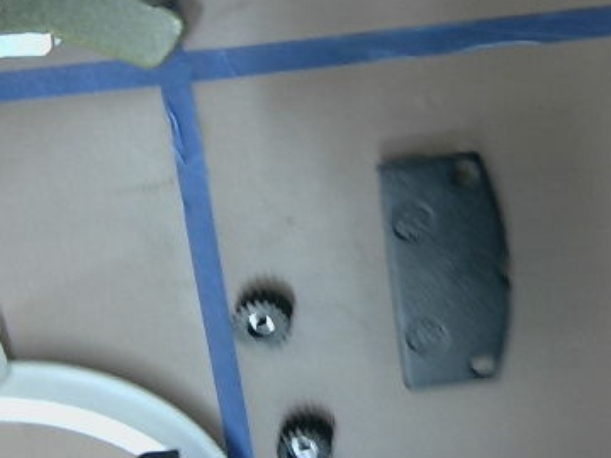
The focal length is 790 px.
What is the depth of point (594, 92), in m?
0.261
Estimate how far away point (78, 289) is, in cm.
28.7
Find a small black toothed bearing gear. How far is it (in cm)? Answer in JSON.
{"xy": [262, 312], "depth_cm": 28.5}
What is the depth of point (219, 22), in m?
0.254
